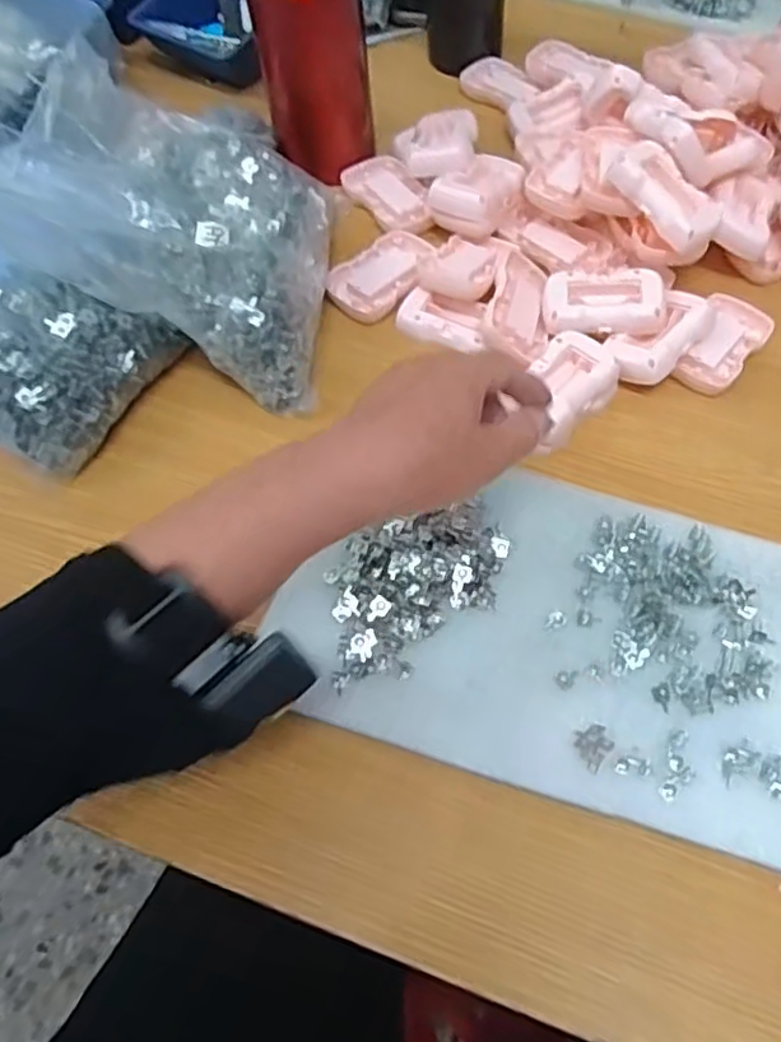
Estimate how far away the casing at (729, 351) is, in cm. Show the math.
Endpoints: (746, 302), (702, 394)
Physical size ≈ 7.6 cm
Size in pixels = sqrt((746 - 702)^2 + (394 - 302)^2) = 102 px
Focal length ≈ 750 px
Depth = focal length * physical size / size in pixels = 750 * 7.6 / 102 = 55.9 cm
